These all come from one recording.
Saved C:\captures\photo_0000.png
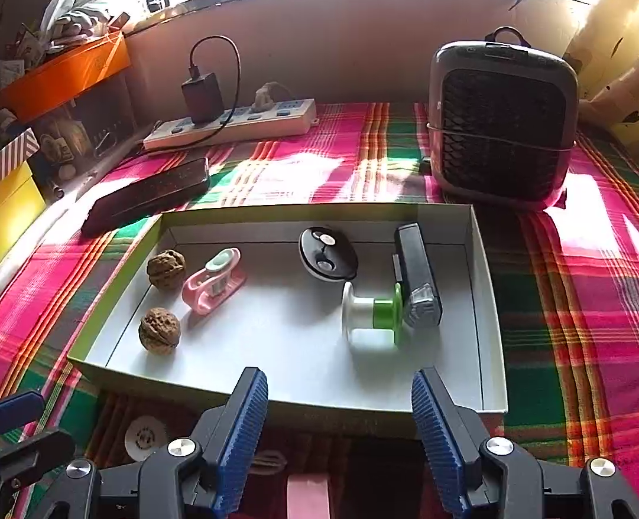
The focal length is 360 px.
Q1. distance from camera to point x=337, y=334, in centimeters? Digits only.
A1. 21.0

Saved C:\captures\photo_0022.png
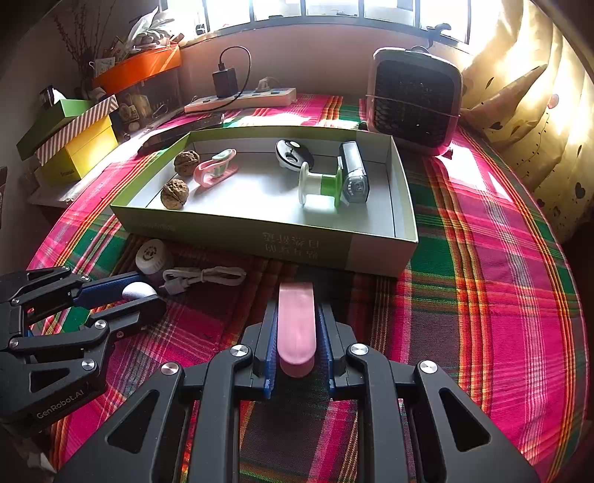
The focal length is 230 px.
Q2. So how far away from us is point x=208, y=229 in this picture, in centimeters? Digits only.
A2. 14.1

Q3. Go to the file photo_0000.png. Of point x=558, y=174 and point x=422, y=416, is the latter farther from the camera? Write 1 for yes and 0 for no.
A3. 0

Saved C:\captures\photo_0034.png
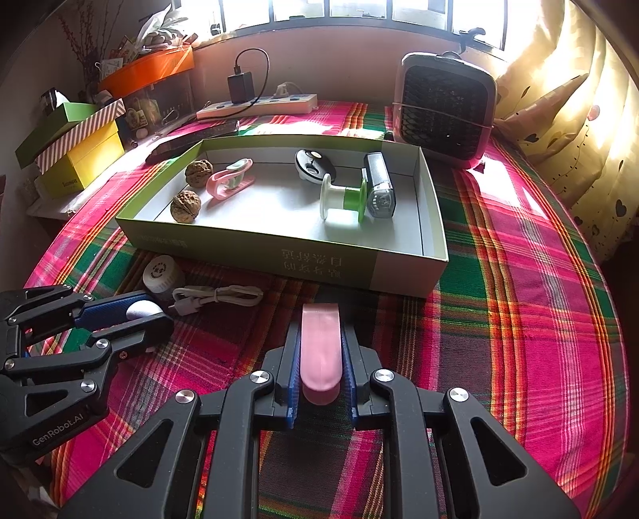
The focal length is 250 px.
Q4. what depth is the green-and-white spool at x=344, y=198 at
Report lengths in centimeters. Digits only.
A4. 16.6

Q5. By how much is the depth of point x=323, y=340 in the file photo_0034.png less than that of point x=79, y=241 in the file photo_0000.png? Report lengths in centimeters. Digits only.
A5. 24.7

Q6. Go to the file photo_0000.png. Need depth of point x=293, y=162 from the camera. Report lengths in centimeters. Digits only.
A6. 38.4

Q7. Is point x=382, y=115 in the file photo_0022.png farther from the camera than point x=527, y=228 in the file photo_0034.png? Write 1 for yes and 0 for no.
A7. 1

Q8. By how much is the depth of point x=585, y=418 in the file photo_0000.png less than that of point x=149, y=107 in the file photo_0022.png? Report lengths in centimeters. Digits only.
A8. 29.9

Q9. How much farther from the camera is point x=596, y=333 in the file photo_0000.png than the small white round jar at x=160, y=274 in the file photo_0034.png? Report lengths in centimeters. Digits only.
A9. 4.0

